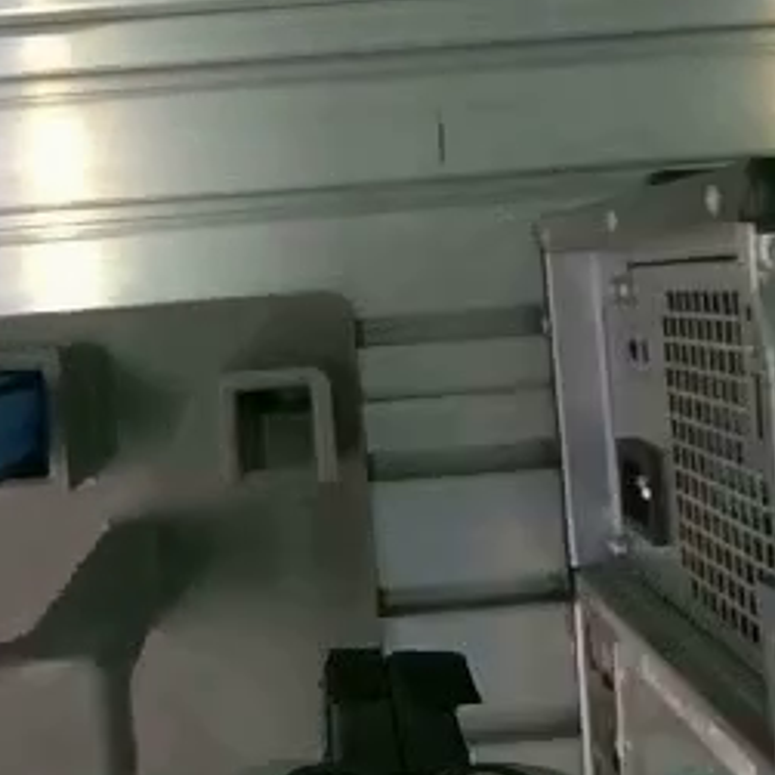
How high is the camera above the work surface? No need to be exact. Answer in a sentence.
The camera is 364 mm above the work surface.

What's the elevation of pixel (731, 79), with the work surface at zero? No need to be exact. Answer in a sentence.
Measured up from the work surface, pixel (731, 79) is at 0 mm.

